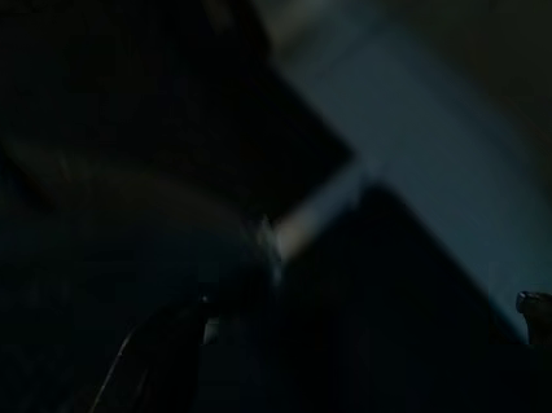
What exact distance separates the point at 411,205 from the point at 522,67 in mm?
307

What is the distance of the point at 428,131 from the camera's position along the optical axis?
2.889ft

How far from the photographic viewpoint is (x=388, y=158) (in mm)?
888

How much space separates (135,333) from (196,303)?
16 mm

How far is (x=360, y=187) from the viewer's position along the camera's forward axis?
2.845ft

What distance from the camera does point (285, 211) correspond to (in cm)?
88.2

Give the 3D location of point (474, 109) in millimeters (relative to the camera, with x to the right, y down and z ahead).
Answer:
(335, -164, 865)

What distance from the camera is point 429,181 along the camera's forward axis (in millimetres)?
849

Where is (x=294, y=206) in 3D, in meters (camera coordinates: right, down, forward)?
(0.033, 0.001, 0.883)

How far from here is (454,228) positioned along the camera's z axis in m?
0.810

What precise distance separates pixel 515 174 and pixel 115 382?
0.842 meters

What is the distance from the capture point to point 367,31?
39.22 inches

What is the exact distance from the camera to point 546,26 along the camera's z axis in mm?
882

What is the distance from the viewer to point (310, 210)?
0.873 meters

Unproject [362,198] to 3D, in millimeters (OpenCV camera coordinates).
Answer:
(142, -12, 858)

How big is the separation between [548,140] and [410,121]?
0.745ft
